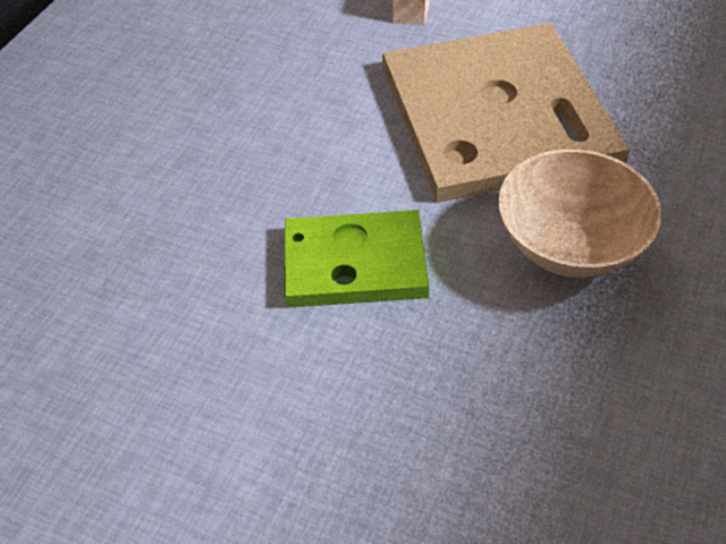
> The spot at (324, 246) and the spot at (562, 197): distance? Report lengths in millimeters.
roughly 168mm
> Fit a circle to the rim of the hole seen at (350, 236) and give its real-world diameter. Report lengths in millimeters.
roughly 24mm
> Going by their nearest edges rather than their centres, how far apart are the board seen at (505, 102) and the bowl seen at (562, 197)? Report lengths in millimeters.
roughly 23mm
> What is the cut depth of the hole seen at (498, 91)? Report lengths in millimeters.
roughly 7mm
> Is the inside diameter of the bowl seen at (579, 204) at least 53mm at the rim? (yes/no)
yes
